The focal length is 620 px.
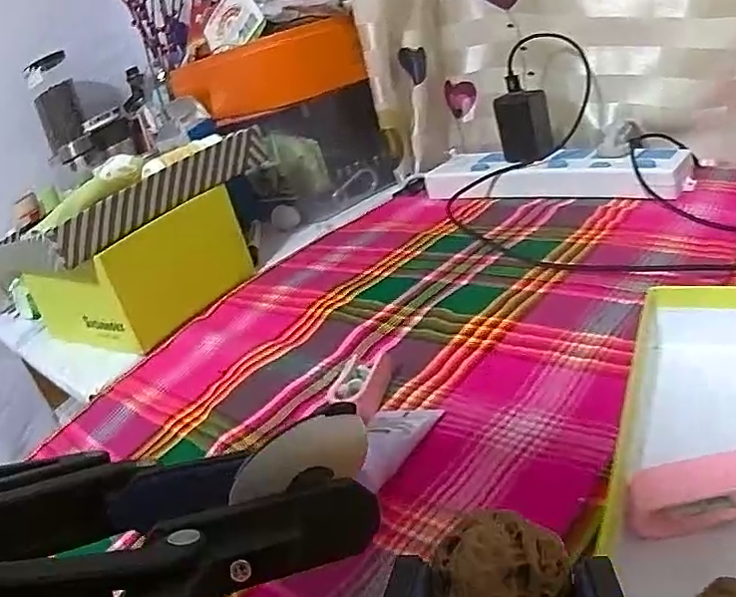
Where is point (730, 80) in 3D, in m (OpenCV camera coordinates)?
(0.303, -0.211, 0.456)

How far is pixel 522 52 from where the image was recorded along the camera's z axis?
59.3 centimetres

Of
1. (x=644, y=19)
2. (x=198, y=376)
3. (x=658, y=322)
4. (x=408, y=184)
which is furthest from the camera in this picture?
(x=408, y=184)

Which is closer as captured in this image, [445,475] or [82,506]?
[82,506]

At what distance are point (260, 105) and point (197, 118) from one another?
0.373ft

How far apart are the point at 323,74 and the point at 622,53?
0.291 metres

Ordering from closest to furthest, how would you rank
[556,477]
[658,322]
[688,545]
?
[688,545] → [556,477] → [658,322]

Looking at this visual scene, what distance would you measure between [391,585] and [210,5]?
689mm

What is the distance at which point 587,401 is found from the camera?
27.0 centimetres

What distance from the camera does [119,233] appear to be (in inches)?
19.18

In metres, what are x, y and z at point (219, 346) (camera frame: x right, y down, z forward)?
(-0.112, 0.033, 0.457)

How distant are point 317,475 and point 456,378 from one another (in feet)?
0.624

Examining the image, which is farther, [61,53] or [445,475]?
[61,53]

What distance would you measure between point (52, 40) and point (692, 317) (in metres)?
1.173

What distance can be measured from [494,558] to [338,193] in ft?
1.990

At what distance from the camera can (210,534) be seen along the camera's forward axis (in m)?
0.118

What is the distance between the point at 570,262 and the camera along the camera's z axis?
402mm

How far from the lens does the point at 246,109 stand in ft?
2.081

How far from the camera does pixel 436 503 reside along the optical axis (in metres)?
0.242

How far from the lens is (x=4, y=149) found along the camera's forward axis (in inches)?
38.03

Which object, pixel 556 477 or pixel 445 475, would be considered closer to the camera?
pixel 556 477

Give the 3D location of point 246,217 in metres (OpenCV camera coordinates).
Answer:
(-0.140, -0.095, 0.696)

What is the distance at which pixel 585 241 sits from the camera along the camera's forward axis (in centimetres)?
42.7
